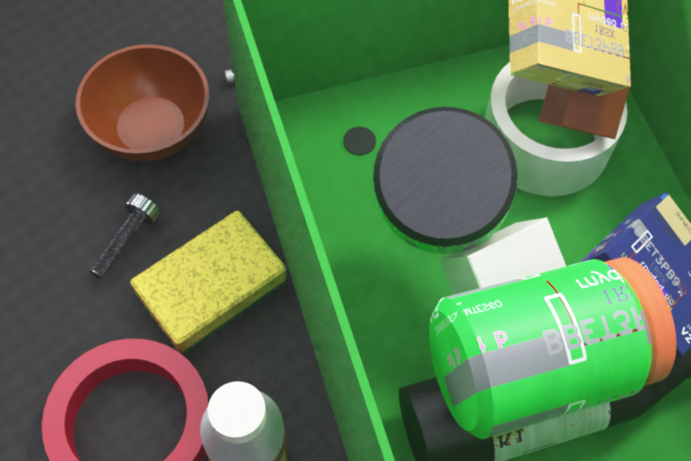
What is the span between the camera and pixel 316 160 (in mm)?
708

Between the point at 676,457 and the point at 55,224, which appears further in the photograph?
the point at 55,224

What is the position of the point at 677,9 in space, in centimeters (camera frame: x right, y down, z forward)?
(22.6, -15.0, 64.8)

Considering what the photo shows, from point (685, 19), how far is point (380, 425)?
14.63 inches

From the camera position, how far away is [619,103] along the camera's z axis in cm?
64.1

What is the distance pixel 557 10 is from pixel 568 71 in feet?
0.13

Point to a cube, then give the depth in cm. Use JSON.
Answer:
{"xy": [584, 110], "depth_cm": 63.7}

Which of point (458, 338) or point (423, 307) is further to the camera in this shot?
point (423, 307)

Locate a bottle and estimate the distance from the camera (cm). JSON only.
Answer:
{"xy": [242, 426], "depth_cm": 49.9}

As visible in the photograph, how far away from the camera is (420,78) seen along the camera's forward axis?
29.35 inches

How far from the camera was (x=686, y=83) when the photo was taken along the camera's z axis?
0.66 metres

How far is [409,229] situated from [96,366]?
0.22 m

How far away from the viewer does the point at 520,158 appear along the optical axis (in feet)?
2.18

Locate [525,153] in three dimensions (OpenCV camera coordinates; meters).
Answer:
(0.124, -0.053, 0.658)

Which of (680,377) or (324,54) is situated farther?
(324,54)

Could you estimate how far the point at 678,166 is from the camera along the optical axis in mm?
701

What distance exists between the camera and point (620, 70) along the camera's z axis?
0.61 metres

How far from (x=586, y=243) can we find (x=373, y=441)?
0.939ft

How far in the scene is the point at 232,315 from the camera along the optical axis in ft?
2.10
